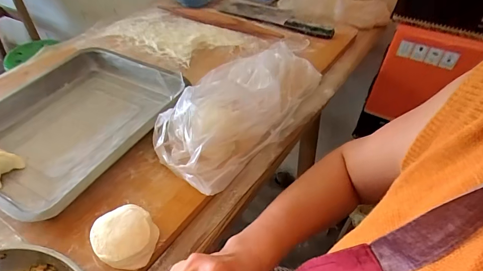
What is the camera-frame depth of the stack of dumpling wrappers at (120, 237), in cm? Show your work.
Opposite edges: (89, 236), (158, 236)
Physical span parallel to the image plane ≈ 7.8 cm
Span in the image = 158 - 89 = 69 px
Focal length ≈ 330 px
Distance = focal length * physical span / span in the image = 330 * 7.8 / 69 = 37.3 cm
